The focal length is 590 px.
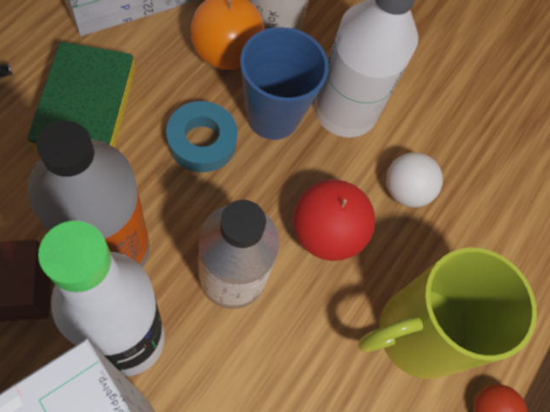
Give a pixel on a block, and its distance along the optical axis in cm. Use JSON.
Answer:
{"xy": [5, 281], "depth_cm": 43.8}

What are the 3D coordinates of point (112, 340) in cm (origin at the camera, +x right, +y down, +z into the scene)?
(-9.4, 7.7, 34.0)

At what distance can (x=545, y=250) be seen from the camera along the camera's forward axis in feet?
1.833

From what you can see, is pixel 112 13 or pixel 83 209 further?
pixel 112 13

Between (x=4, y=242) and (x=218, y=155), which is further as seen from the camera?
(x=218, y=155)

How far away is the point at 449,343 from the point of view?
39.6 cm

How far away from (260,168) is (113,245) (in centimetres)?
18.5

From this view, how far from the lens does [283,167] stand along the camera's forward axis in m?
0.559

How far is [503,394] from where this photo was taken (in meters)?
0.465

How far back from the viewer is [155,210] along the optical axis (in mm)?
527

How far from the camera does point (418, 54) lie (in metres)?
0.629

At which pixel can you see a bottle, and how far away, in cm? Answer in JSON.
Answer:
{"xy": [101, 297], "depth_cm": 30.0}

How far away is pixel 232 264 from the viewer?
1.337 feet

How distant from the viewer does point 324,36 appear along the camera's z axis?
62.3 centimetres

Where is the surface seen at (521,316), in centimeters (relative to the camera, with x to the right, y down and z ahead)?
(17.6, 7.9, 42.6)

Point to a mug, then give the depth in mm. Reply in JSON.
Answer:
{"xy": [463, 309], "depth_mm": 511}

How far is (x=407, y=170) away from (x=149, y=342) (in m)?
0.264

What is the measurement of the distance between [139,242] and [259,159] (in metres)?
0.153

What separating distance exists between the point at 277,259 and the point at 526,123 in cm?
30.1

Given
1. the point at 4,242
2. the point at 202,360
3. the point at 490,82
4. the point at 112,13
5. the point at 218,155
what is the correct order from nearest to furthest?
1. the point at 4,242
2. the point at 202,360
3. the point at 218,155
4. the point at 112,13
5. the point at 490,82
